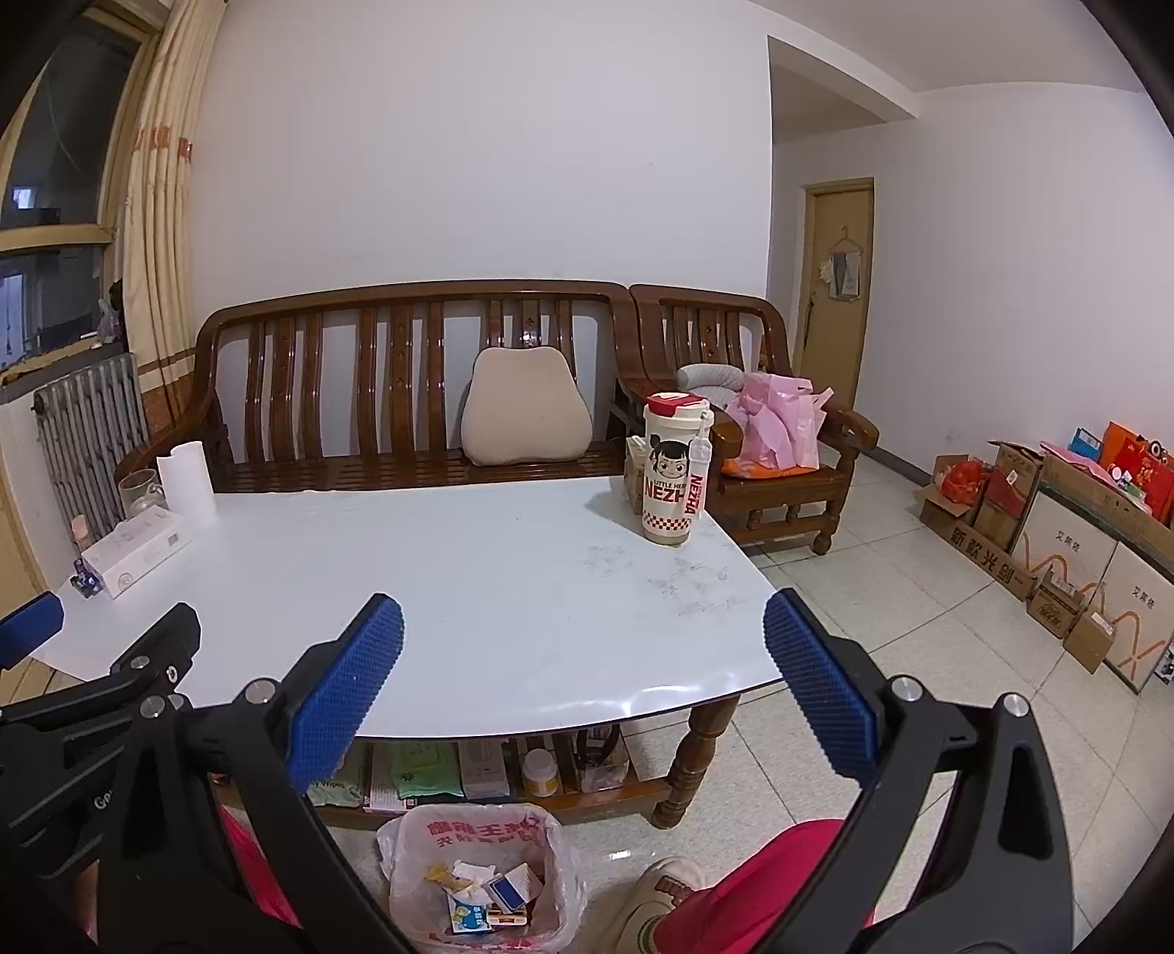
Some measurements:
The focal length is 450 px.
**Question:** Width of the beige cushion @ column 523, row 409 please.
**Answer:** 38.1 cm.

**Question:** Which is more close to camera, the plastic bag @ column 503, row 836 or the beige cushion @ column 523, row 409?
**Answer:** The plastic bag.

